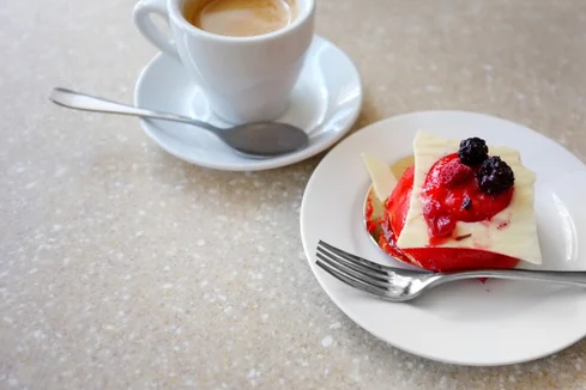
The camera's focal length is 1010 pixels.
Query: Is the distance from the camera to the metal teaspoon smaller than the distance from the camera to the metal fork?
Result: No.
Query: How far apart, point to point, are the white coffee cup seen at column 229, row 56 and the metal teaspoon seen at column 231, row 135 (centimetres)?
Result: The 3D distance between the white coffee cup seen at column 229, row 56 and the metal teaspoon seen at column 231, row 135 comes to 5.0 cm.
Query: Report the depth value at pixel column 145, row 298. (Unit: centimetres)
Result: The distance between the lens and pixel column 145, row 298 is 48.8 cm.
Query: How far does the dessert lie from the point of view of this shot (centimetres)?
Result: From the look of it, the dessert is 48.1 cm from the camera.
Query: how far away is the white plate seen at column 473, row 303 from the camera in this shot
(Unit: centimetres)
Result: The z-distance from the camera to the white plate seen at column 473, row 303 is 47.6 cm.
